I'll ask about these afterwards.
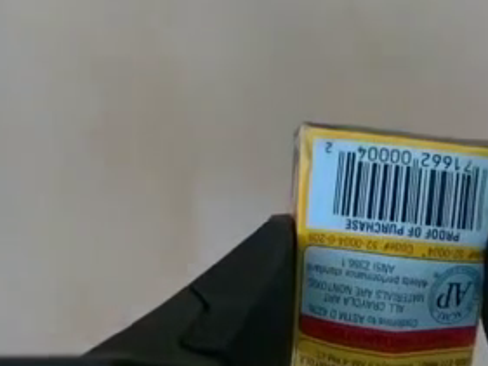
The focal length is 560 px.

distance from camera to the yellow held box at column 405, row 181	8.6 cm
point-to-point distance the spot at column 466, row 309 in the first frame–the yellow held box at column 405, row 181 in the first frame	2.4 cm
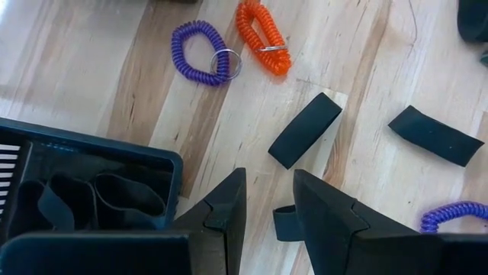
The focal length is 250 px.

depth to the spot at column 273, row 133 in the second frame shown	18.5 cm
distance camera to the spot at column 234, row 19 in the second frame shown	19.4 cm
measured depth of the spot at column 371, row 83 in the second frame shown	18.3 cm
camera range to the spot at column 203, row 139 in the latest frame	18.8 cm
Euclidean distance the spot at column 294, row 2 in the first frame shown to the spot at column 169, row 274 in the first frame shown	7.9 cm
